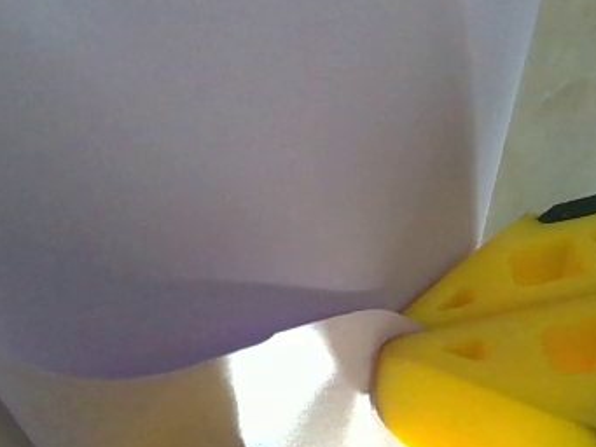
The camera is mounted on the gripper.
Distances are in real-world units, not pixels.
### How far does the point at x=126, y=68 sit from the point at x=521, y=140? No need to be exact. Tell me briefly.
My estimate is 3 in.

### How far does the point at x=311, y=32 sit from the point at x=509, y=149? No need to be exact. Tell me briefly.
My estimate is 2 in.

### How far does the point at x=558, y=138 sit from the point at x=263, y=311? No need to be exact. Tell me briefly.
My estimate is 3 in.

### Camera-to-point at x=558, y=138 range? No need to be exact. Tell me briefly.
Roughly 6 in from the viewpoint.

### How far off is the point at x=521, y=140 from whoever took this picture? No need to be exact. Tell me briefly.
Maybe 5 in.

### Of the point at x=263, y=311 and the point at x=509, y=149, is the latter farther from the camera? Yes or no?
Yes.

### Is the point at x=352, y=140 nearer the camera than the point at x=126, y=68, or is it the reverse? Tell me briefly.
That's the point at x=126, y=68.

